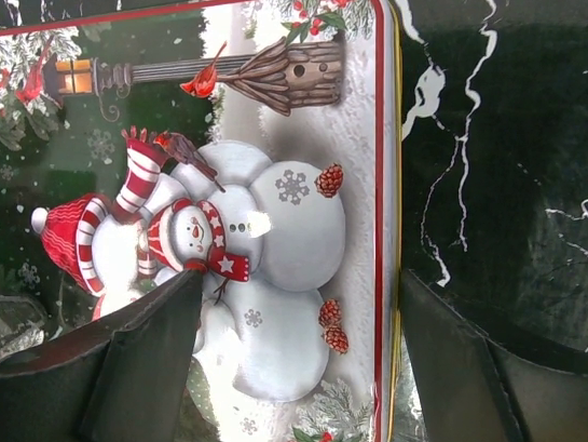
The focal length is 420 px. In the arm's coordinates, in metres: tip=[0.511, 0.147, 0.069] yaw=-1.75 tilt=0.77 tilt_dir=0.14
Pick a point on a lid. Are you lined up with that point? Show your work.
Lid: pixel (278, 210)
Going straight down, the gripper lands at: (298, 280)
Offset right in the picture: about -0.003 m
Offset up in the picture: about 0.026 m
Picture right, in the arm's axes = (cos(yaw), sin(yaw)) = (cos(-1.75), sin(-1.75)) = (-0.178, -0.984)
Picture up, in the arm's axes = (-sin(yaw), cos(yaw)) = (0.984, -0.178)
Move = offset right * picture right + offset up * picture up = -0.003 * (-0.178, -0.984) + 0.026 * (0.984, -0.178) = (0.026, -0.002) m
Target = tip + move = (0.511, 0.147) + (0.026, -0.002) = (0.537, 0.145) m
Length of the move = sqrt(0.026^2 + (-0.002)^2) = 0.026 m
Lined up (within 0.02 m)? 0.026 >= 0.02, so no
